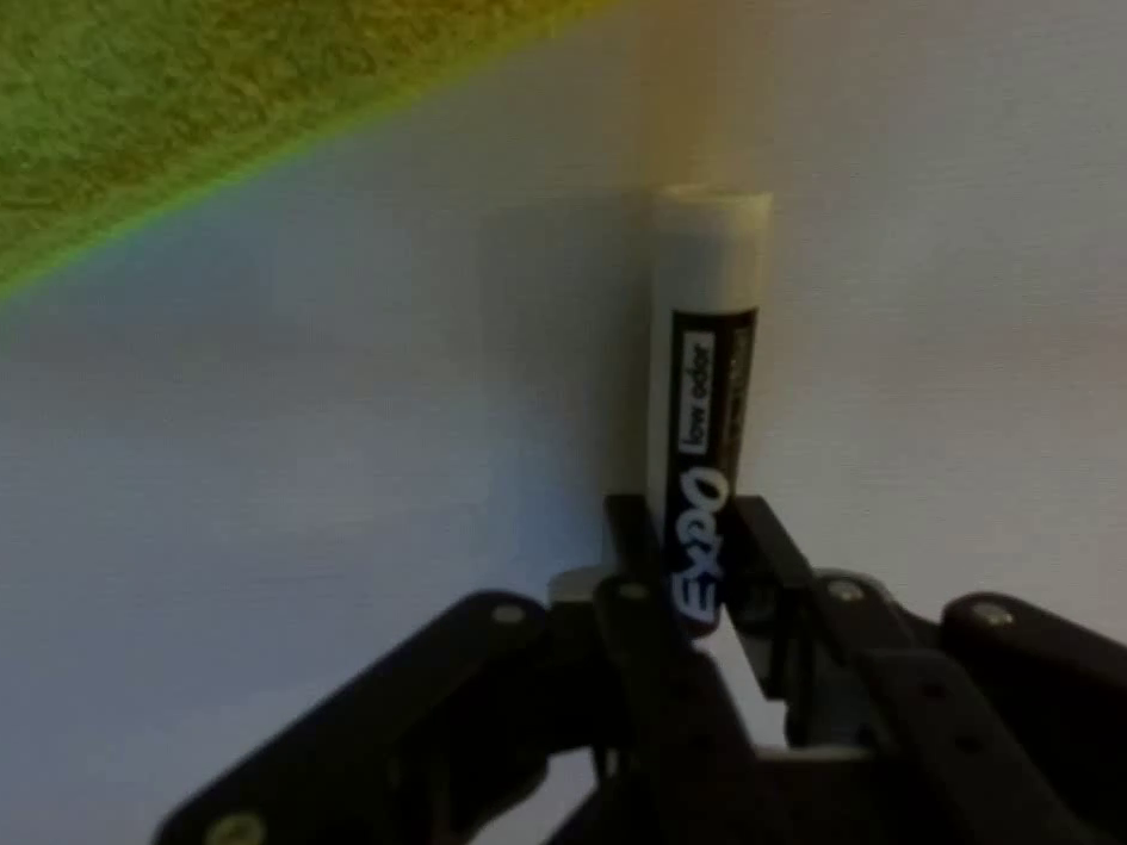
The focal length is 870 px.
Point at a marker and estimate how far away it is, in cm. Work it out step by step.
Position in the image: (713, 218)
Edges: (649, 403), (743, 415)
Span in pixels = √((743 − 649)² + (415 − 403)²) = 95 px
True span ≈ 1.6 cm
Distance = focal length × true span / span in pixels = 870 × 1.6 / 95 = 14.7 cm
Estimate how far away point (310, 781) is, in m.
0.089
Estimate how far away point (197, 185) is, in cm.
14.3
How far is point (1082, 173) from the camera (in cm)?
16.0
